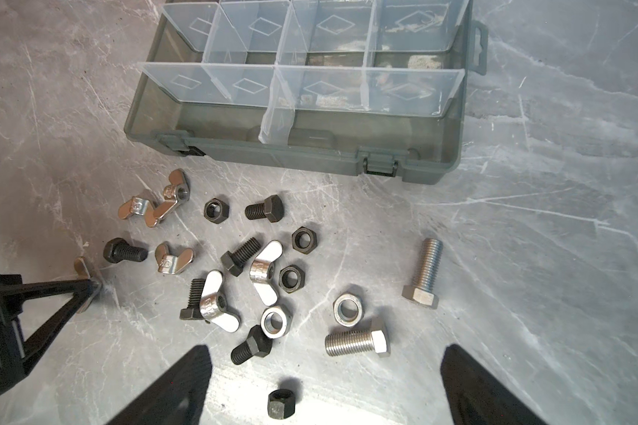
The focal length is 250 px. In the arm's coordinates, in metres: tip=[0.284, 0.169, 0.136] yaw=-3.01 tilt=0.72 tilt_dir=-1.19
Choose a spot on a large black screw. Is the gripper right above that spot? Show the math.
Large black screw: pixel (119, 251)
Spot straight below the gripper: (352, 315)
Gap right in the image ≈ -0.233 m
Gap up in the image ≈ 0.054 m
Image right, in the arm's axes = (cos(yaw), sin(yaw)) = (cos(-3.01), sin(-3.01)) = (-0.991, -0.131)
Image up, in the arm's axes = (-sin(yaw), cos(yaw)) = (0.131, -0.991)
Move = gap right × image right + gap up × image up = -0.233 × (-0.991, -0.131) + 0.054 × (0.131, -0.991) = (0.238, -0.023) m
New position = tip + move = (0.284, 0.169) + (0.238, -0.023) = (0.522, 0.146) m
Length of the move = √(0.238² + (-0.023)²) = 0.239 m
Lined up (within 0.02 m)? 0.239 ≥ 0.02, so no
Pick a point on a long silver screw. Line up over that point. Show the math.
Long silver screw: pixel (419, 292)
Spot straight below the gripper: (352, 315)
Gap right in the image ≈ 0.051 m
Gap up in the image ≈ 0.017 m
Image right, in the arm's axes = (cos(yaw), sin(yaw)) = (cos(-3.01), sin(-3.01)) = (-0.991, -0.131)
Image up, in the arm's axes = (-sin(yaw), cos(yaw)) = (0.131, -0.991)
Move = gap right × image right + gap up × image up = 0.051 × (-0.991, -0.131) + 0.017 × (0.131, -0.991) = (-0.048, -0.024) m
New position = tip + move = (0.284, 0.169) + (-0.048, -0.024) = (0.236, 0.145) m
Length of the move = √((-0.048)² + (-0.024)²) = 0.054 m
Lined up already (within 0.02 m)? 0.054 ≥ 0.02, so no
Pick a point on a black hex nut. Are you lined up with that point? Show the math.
Black hex nut: pixel (216, 212)
Spot straight below the gripper: (352, 315)
Gap right in the image ≈ -0.137 m
Gap up in the image ≈ 0.090 m
Image right, in the arm's axes = (cos(yaw), sin(yaw)) = (cos(-3.01), sin(-3.01)) = (-0.991, -0.131)
Image up, in the arm's axes = (-sin(yaw), cos(yaw)) = (0.131, -0.991)
Move = gap right × image right + gap up × image up = -0.137 × (-0.991, -0.131) + 0.090 × (0.131, -0.991) = (0.148, -0.071) m
New position = tip + move = (0.284, 0.169) + (0.148, -0.071) = (0.432, 0.098) m
Length of the move = √(0.148² + (-0.071)²) = 0.164 m
Lined up (within 0.02 m)? 0.164 ≥ 0.02, so no
